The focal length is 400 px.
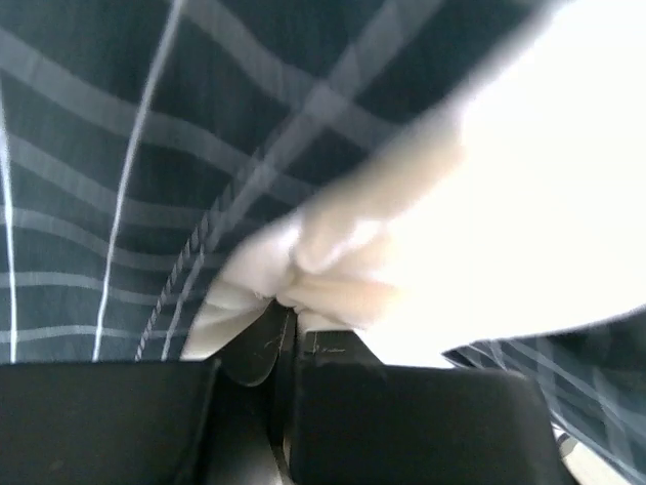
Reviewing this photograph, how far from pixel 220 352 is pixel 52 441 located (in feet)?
0.18

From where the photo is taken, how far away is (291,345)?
90mm

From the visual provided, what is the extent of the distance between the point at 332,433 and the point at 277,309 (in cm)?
8.5

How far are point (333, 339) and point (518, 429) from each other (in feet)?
0.20

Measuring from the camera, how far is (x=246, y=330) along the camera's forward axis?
0.10 m

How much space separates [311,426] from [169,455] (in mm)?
11

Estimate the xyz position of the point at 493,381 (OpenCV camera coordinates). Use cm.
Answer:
(1.4, 1.2, 3.3)

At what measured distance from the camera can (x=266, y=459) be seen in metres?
0.07

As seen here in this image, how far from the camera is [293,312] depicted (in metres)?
0.11

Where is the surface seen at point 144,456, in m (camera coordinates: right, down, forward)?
(-0.013, 0.016, 0.029)

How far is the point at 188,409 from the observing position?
3.3 centimetres

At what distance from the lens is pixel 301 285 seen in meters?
0.13

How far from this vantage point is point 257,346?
3.43 inches

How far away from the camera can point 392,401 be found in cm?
3.2

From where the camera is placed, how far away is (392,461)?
0.03 meters

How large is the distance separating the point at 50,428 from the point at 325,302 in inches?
3.65

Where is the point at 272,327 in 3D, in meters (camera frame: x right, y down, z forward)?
(-0.012, 0.021, 0.098)
